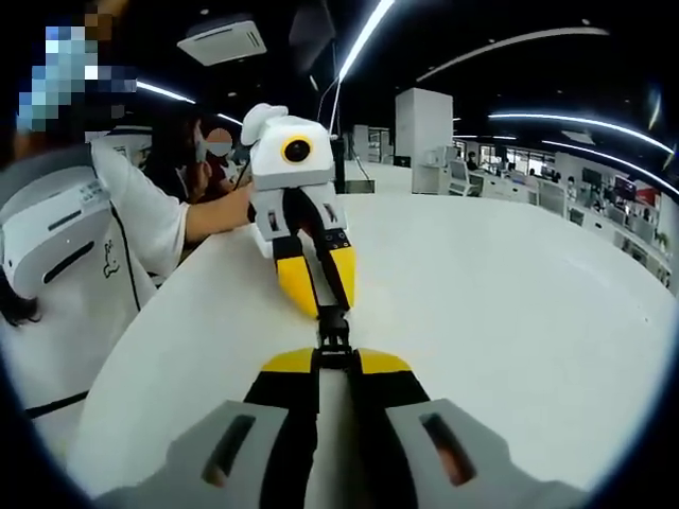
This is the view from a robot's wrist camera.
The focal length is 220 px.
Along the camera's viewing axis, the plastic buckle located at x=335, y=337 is 0.144 m out.
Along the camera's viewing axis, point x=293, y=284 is 0.163 m out.
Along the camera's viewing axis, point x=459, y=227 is 0.378 m out.
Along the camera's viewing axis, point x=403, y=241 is 0.313 m out.
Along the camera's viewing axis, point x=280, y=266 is 0.167 m out.
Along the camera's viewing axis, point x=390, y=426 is 0.052 m out.
